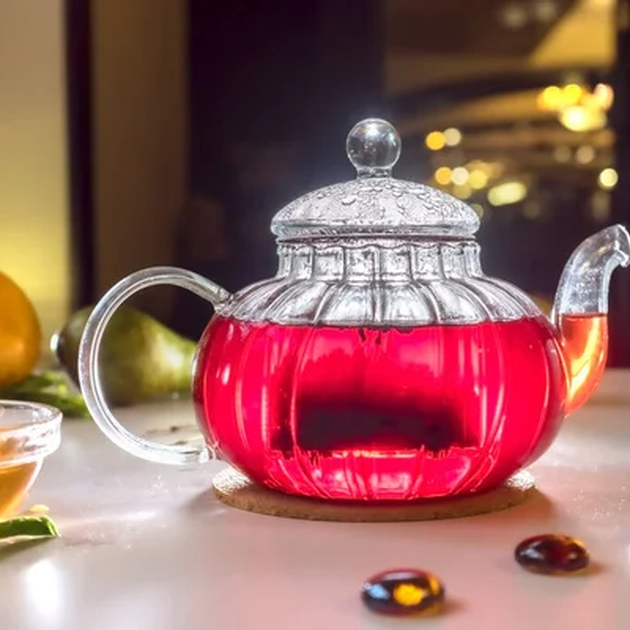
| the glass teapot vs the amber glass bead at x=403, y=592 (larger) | glass teapot |
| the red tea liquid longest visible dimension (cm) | 14 |
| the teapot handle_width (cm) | 6 |
